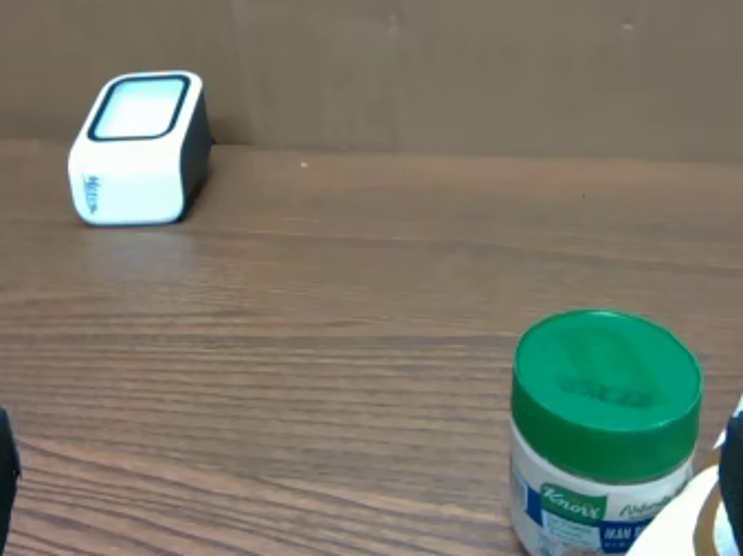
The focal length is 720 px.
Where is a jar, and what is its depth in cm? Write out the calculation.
Position in the image: (605, 372)
Edges: (513, 437), (693, 442)
Size in pixels = √((693 - 513)² + (442 - 437)²) = 180 px
True size ≈ 5.9 cm
Depth = focal length · true size / size in pixels = 720 · 5.9 / 180 = 23.6 cm
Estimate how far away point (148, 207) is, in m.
0.55
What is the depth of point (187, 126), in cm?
55.8
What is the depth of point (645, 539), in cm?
22.4
